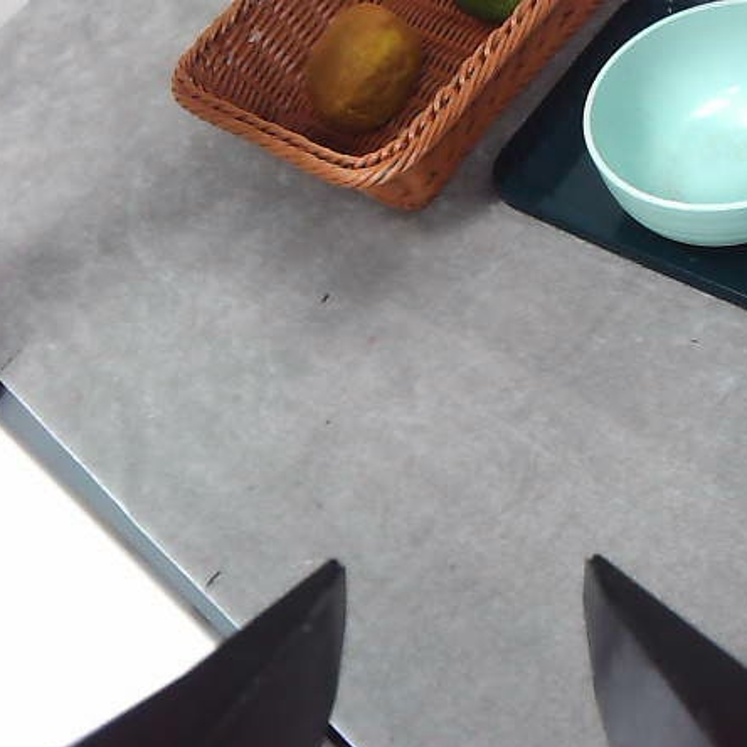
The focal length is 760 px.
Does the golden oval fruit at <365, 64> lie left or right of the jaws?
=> left
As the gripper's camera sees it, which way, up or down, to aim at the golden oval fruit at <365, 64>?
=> up
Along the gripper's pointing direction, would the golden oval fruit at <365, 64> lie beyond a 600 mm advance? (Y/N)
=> N
